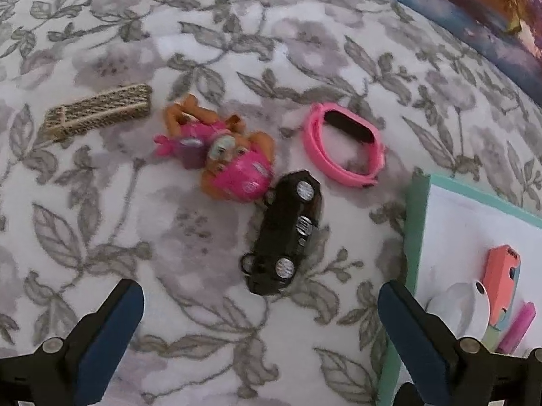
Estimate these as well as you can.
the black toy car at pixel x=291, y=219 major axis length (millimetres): 74
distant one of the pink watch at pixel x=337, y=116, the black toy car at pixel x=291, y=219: pink watch
